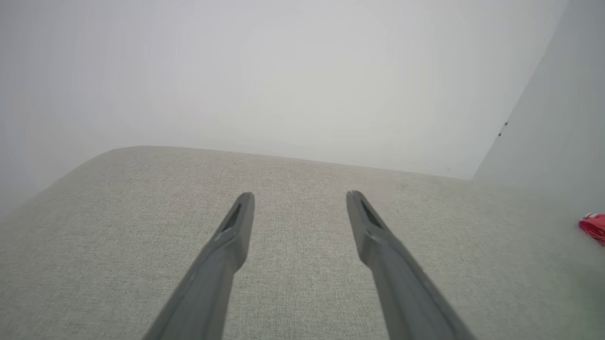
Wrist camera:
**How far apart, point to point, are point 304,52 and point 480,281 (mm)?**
537 millimetres

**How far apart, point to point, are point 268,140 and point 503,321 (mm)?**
571 millimetres

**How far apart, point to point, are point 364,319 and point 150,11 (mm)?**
655 millimetres

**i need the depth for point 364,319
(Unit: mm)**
207 millimetres

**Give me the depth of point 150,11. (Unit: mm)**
476 millimetres

